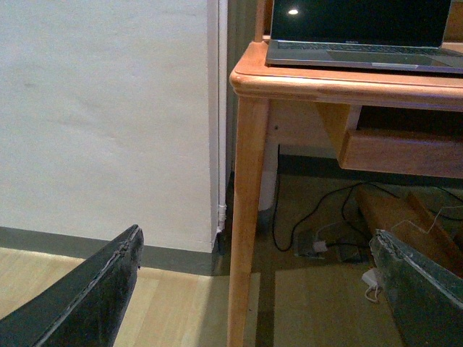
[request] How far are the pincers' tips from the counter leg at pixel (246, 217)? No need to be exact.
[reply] Around 0.35 meters.
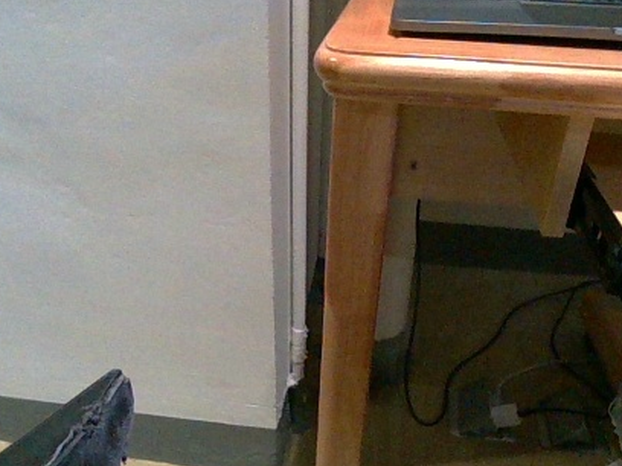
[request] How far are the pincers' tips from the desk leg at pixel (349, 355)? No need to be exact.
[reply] Around 0.35 meters.
